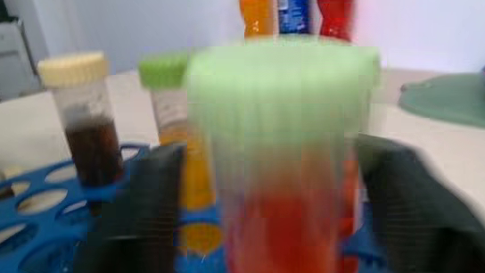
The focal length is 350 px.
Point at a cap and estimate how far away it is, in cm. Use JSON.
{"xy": [85, 68], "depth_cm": 18.2}
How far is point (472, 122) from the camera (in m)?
0.355
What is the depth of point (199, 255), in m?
0.166
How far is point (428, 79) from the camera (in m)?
0.510
